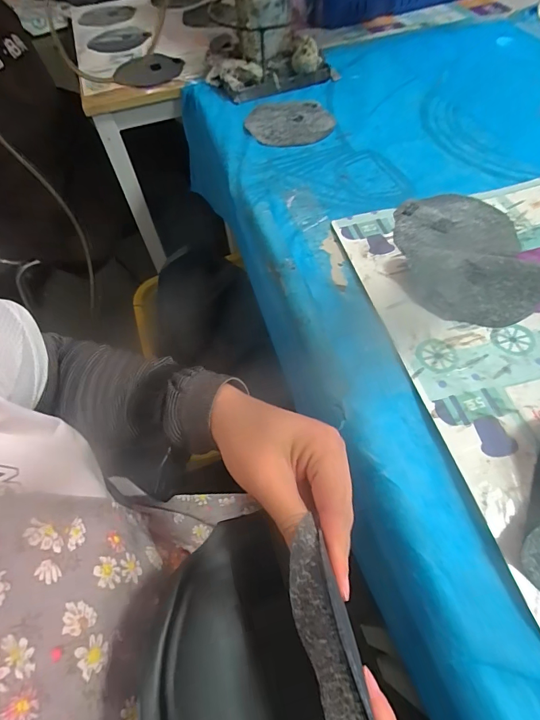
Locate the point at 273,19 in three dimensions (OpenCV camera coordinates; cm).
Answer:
(0.7, -62.4, 69.3)

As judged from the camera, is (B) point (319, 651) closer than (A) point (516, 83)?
Yes

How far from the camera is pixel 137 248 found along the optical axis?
1.057 meters

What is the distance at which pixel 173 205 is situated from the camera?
95.3 cm

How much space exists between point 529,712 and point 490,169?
0.616 metres

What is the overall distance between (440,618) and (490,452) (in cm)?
13.4

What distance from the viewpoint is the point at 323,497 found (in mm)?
235

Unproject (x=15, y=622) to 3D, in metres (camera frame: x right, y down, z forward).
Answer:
(-0.118, 0.122, 0.190)

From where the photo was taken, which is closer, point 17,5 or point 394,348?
point 394,348

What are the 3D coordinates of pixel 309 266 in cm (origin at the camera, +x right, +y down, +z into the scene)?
(4.8, -11.4, 47.2)

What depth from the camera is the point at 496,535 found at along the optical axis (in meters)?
0.303

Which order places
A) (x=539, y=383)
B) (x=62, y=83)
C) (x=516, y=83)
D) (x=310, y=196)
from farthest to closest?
(x=62, y=83) → (x=516, y=83) → (x=310, y=196) → (x=539, y=383)

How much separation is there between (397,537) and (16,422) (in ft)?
0.938

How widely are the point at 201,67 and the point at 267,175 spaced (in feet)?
1.317

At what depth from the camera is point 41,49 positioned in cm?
102.8

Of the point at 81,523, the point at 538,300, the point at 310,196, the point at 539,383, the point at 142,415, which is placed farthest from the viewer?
the point at 310,196

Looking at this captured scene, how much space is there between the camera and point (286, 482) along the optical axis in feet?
0.794

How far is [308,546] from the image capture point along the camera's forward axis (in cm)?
22.1

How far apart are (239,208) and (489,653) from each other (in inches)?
22.11

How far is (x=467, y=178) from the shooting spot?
0.557 meters

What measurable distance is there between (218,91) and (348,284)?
1.812ft

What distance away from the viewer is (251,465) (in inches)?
9.95

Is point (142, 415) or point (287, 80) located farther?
point (287, 80)
